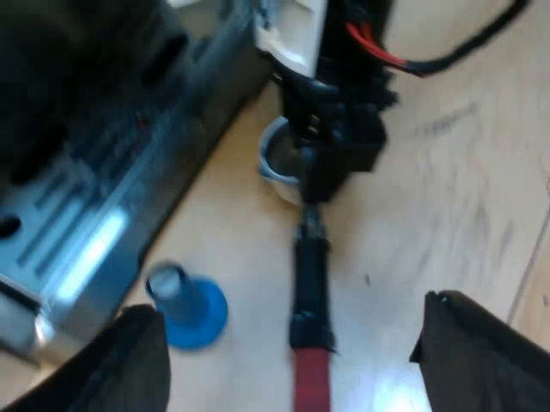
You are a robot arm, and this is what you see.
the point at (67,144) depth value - 37.8 cm
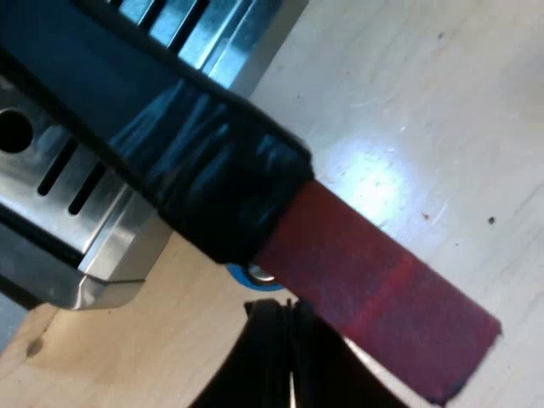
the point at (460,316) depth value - 9.3 cm
